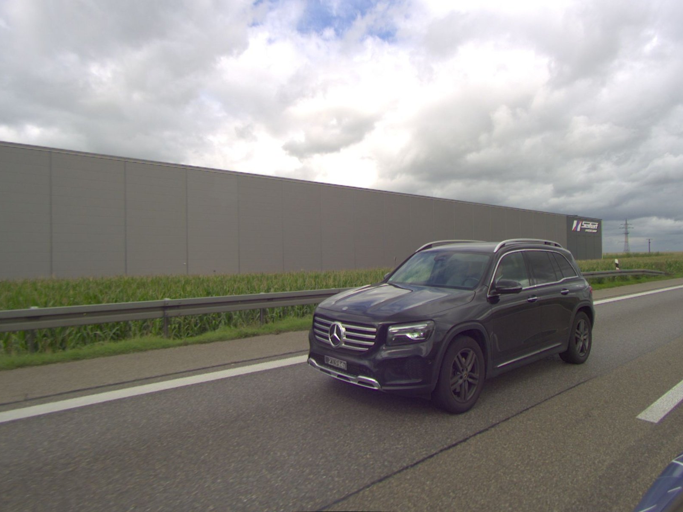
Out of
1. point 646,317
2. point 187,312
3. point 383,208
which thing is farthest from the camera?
point 383,208

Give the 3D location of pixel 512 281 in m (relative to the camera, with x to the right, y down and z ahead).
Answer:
(1.95, 0.28, 4.80)

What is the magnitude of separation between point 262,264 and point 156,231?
15.5 metres

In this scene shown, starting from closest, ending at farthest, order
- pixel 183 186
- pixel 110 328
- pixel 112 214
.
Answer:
1. pixel 110 328
2. pixel 112 214
3. pixel 183 186

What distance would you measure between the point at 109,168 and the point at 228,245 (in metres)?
17.2

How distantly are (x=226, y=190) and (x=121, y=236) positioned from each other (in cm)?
1472

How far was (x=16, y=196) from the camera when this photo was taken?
44.6 m

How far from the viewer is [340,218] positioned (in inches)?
2845

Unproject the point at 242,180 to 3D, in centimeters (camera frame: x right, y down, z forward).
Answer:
(-1425, -1051, 6092)

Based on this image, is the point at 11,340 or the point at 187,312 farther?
the point at 11,340

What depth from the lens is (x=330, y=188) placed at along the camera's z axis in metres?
71.0

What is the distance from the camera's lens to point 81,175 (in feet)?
159

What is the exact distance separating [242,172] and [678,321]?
188ft

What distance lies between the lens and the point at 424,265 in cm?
594

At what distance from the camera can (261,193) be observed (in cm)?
6276

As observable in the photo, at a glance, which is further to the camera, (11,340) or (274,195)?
(274,195)

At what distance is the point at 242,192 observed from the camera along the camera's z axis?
60870mm

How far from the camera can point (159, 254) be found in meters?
53.6

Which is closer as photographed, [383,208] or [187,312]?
[187,312]

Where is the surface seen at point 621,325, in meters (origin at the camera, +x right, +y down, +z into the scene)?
(5.82, 1.39, 8.79)

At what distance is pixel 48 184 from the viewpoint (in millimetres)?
46344

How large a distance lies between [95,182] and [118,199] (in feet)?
9.76

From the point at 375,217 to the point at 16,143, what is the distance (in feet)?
172
